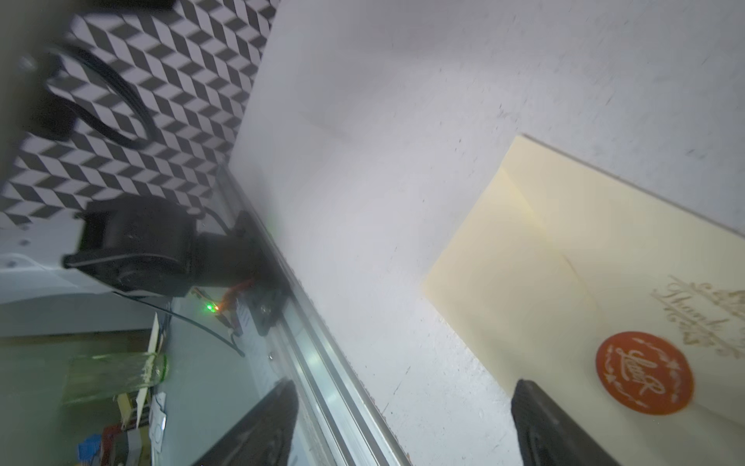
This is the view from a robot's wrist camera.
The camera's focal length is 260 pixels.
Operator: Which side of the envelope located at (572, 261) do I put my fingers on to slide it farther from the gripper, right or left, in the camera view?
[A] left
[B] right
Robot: A
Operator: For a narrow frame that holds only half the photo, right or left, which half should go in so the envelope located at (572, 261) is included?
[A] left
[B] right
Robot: B
